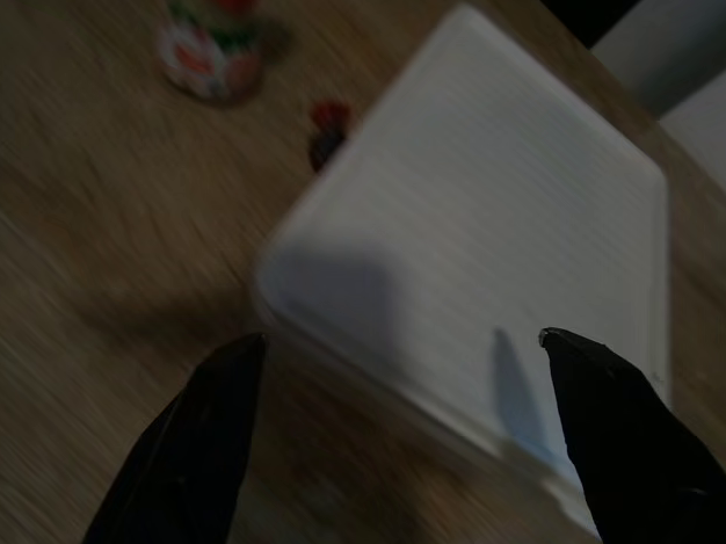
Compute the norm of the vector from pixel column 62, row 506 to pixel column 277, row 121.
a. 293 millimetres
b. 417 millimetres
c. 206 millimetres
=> c
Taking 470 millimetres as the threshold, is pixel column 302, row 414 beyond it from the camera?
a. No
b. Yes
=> a
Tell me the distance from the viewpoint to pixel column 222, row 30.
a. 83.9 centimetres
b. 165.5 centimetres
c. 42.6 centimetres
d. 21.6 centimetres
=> d
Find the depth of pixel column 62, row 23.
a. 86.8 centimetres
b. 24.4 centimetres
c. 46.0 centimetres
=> b
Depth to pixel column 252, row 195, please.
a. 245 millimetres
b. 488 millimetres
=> a
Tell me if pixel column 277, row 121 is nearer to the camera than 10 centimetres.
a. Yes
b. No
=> b
